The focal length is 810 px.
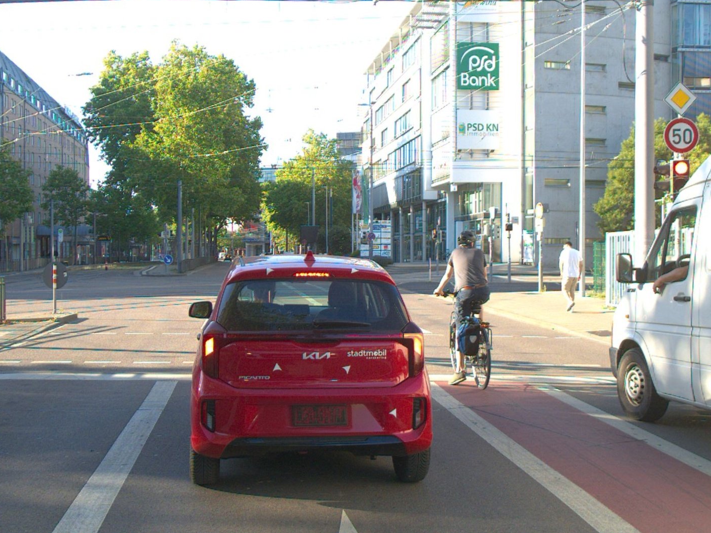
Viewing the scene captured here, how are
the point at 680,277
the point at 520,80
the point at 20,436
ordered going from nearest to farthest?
the point at 20,436 → the point at 680,277 → the point at 520,80

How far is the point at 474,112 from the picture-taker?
219 feet

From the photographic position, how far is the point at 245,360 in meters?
5.02

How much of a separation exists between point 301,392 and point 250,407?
0.33m

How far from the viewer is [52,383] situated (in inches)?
369

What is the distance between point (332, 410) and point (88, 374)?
5.85 m

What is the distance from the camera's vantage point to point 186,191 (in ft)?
209

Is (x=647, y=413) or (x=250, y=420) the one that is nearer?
(x=250, y=420)

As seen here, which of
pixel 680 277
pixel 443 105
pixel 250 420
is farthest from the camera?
pixel 443 105

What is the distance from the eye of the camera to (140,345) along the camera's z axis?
13.1 metres

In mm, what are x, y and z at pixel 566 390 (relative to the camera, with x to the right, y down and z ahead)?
(2447, 1368, 9566)

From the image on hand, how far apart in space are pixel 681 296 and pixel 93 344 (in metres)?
9.30

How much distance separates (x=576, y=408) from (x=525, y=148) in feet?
191

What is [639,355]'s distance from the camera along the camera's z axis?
8.09 meters

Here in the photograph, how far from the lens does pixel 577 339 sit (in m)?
15.6

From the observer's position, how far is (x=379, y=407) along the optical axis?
5.13 m

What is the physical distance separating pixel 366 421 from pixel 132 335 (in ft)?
34.5

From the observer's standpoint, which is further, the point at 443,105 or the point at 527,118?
the point at 443,105

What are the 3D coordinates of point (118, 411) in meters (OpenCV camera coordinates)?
(-2.31, 1.35, 7.86)

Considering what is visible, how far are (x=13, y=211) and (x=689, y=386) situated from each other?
62742 millimetres

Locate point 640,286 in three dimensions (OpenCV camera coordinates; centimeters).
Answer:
(277, 19, 801)

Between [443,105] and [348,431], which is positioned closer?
[348,431]

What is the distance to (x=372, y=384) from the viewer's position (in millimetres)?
5123
